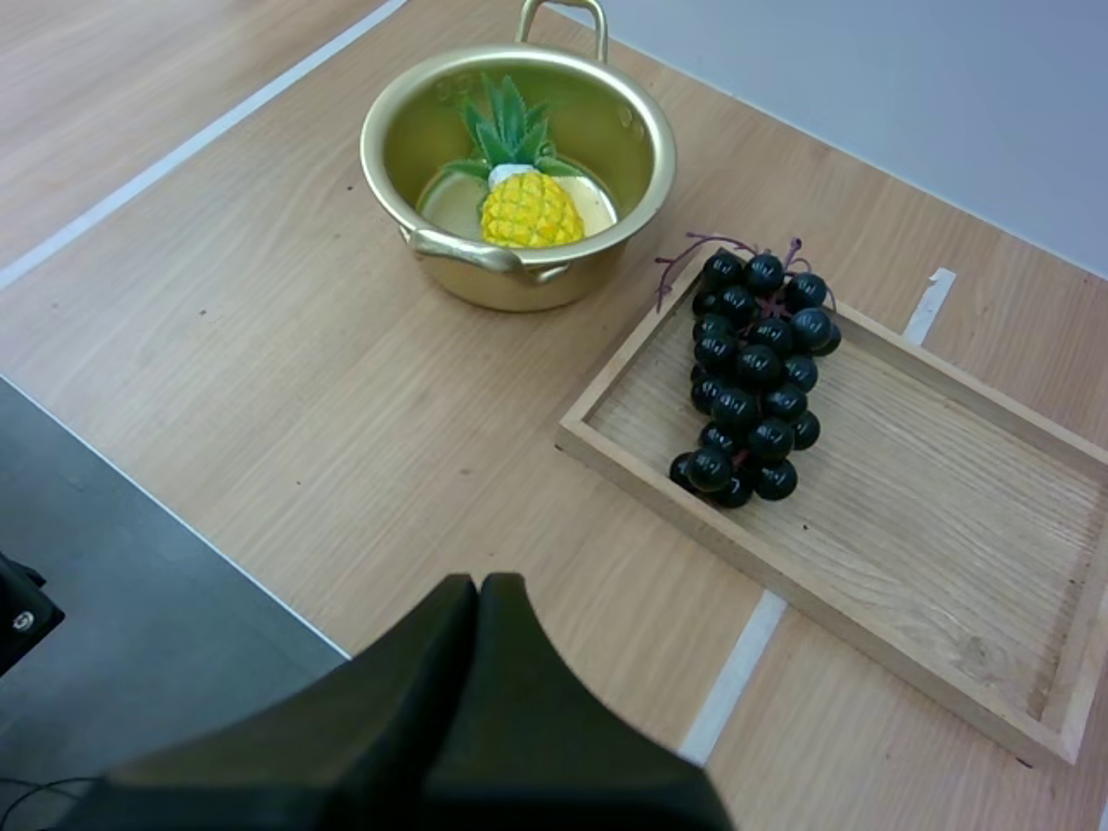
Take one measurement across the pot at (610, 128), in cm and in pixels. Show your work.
True size ≈ 15.9 cm
Opposite edges: (458, 50), (597, 286)
Size in the image = √((597 − 458)² + (286 − 50)²) = 274 px
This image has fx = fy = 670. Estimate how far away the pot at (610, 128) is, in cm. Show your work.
Distance from the camera = focal length × true size / size in the image = 670 × 15.9 / 274 = 38.9 cm
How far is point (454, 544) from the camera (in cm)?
32.5
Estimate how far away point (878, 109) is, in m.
0.437
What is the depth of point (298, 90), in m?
0.464
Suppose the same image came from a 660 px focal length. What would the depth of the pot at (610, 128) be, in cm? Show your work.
Distance from the camera = focal length × true size / size in the image = 660 × 15.9 / 274 = 38.3 cm
